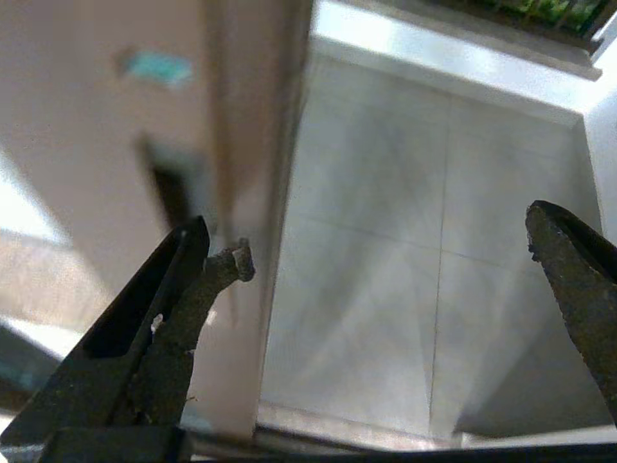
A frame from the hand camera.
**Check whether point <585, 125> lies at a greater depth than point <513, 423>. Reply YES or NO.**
YES

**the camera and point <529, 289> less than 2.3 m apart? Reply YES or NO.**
YES

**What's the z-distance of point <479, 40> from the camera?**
1.61 m

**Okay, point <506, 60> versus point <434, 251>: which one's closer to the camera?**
point <434, 251>

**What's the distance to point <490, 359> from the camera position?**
1.21 m

